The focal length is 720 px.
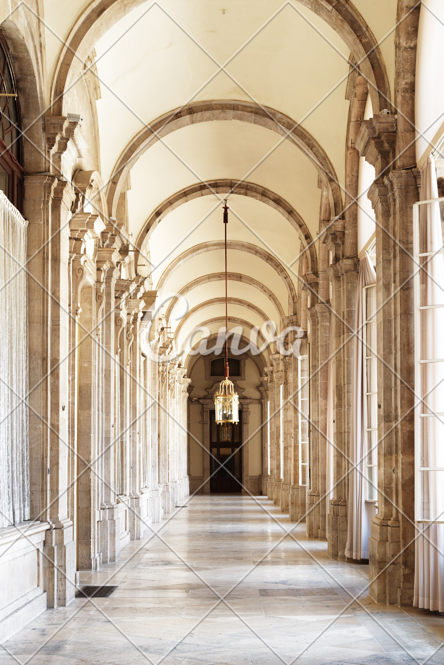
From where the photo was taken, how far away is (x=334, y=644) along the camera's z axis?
222 inches

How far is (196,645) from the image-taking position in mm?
5676

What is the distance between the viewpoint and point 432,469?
6199 millimetres

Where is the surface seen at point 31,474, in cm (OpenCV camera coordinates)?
(-187, 139, 710)

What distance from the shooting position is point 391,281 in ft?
24.2

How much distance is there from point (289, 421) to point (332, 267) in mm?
8080

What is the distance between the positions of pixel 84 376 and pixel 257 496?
21572mm

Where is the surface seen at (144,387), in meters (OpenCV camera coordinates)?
(-1.69, 1.19, 15.77)

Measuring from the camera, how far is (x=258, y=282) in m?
22.0

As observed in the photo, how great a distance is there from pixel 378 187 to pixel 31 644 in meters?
5.33

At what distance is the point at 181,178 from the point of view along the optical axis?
14.1 m

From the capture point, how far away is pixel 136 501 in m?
13.0

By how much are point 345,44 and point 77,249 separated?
420 cm

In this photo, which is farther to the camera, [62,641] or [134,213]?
[134,213]

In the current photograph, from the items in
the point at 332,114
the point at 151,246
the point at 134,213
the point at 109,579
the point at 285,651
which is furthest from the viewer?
the point at 151,246

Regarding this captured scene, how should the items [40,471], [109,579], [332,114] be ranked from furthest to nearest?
[332,114] → [109,579] → [40,471]

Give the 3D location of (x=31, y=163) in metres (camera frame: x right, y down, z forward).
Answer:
(-1.94, -1.72, 7.37)

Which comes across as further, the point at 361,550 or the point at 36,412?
the point at 361,550

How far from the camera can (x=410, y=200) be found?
7.21m

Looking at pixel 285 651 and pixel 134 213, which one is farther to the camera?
pixel 134 213

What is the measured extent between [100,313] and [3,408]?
13.8 ft

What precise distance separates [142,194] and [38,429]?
7.49 metres

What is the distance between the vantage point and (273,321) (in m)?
24.5
